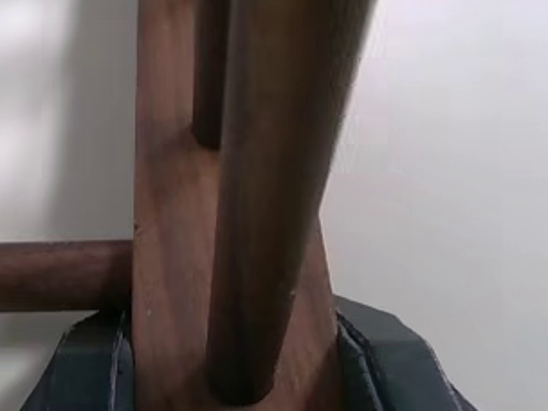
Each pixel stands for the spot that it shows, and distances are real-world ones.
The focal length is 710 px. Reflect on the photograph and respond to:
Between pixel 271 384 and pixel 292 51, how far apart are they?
40 millimetres

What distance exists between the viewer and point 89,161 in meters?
0.12

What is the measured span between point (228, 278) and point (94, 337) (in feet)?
0.08

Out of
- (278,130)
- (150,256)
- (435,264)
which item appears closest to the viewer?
(278,130)

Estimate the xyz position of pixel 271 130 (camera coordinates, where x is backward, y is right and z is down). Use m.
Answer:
(-0.055, 0.000, -0.006)

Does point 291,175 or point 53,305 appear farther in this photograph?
point 53,305

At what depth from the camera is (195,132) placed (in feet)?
0.33

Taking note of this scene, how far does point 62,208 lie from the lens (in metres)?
0.12

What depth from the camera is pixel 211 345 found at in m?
0.07

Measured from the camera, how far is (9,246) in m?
0.09

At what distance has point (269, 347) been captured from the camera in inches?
2.84

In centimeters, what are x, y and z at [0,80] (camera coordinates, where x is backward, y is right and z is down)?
(-13.3, -5.3, -2.5)

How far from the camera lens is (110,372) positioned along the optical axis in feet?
0.24

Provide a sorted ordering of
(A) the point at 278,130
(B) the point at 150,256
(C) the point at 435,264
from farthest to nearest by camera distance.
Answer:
(C) the point at 435,264, (B) the point at 150,256, (A) the point at 278,130

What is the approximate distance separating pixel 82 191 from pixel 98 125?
0.02 m

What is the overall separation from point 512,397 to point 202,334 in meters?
0.05

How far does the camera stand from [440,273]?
113mm

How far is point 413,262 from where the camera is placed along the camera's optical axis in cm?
11.4

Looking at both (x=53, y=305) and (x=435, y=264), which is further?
(x=435, y=264)

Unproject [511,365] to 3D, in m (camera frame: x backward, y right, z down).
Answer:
(-0.105, 0.033, 0.023)

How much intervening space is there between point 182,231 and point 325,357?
25 millimetres

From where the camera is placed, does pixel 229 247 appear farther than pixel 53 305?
No
